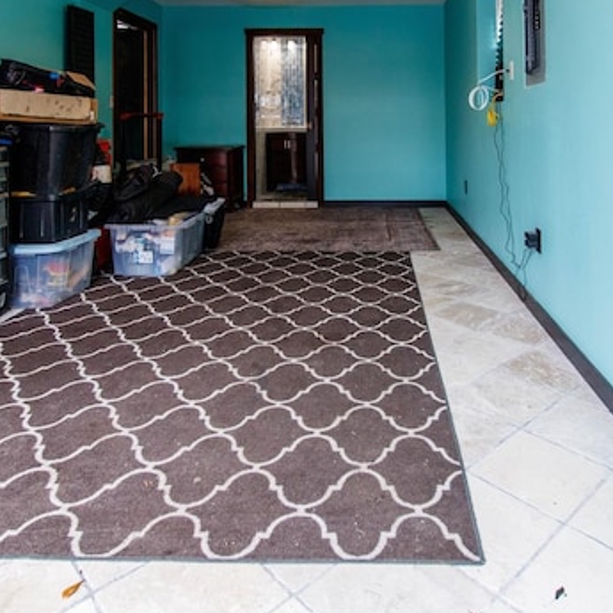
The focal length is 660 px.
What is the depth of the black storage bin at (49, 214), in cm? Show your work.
Endpoints: (9, 220), (88, 216)
Actual size ~ 39.5 cm
Size in pixels = sqrt((88 - 9)**2 + (220 - 216)**2) = 79 px
Distance from the camera = focal length * actual size / size in pixels = 660 * 39.5 / 79 = 330.0 cm
